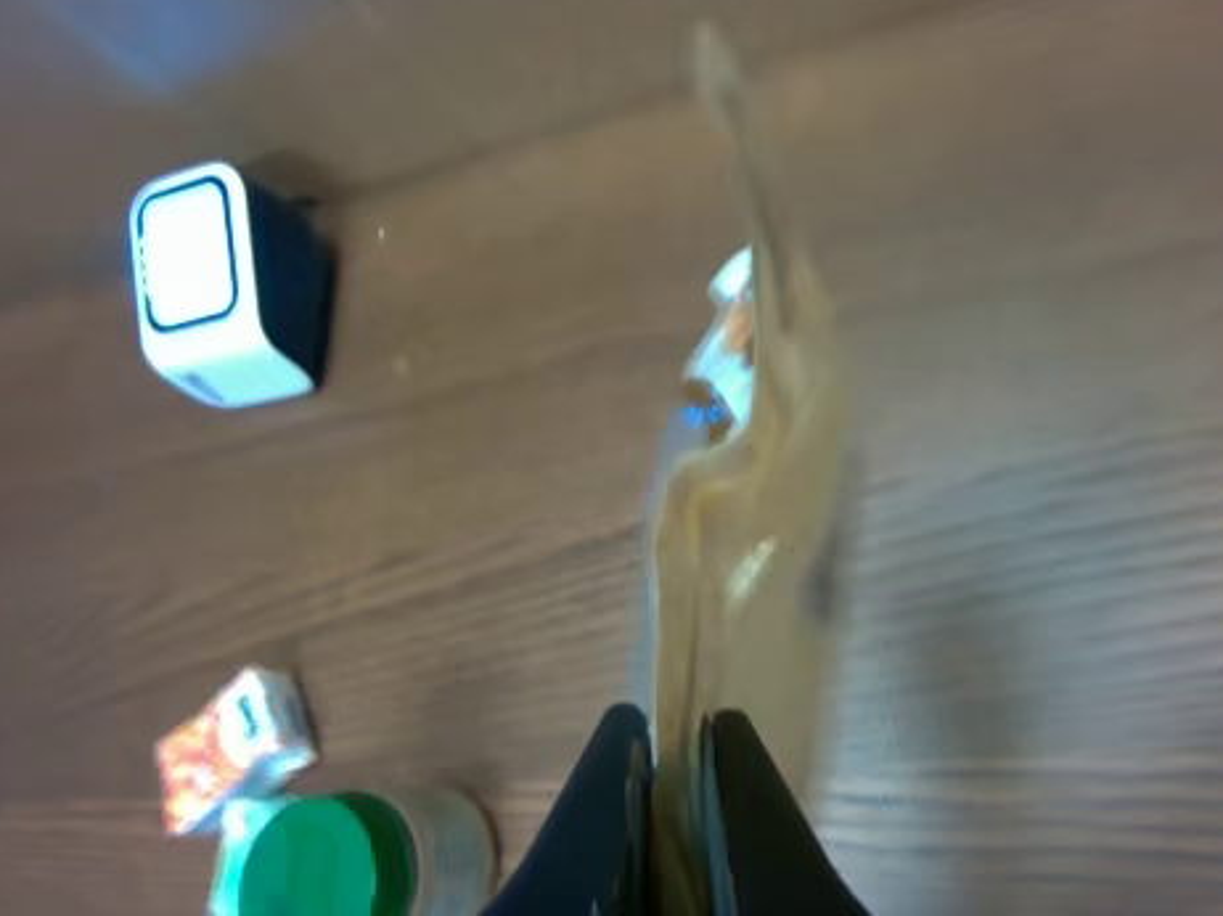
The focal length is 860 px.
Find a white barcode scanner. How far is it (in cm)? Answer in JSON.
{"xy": [228, 252], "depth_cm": 48.3}
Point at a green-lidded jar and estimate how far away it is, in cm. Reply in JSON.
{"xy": [353, 853], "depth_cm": 32.5}
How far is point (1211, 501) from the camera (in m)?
0.335
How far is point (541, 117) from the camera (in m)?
0.517
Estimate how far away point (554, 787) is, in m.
0.392
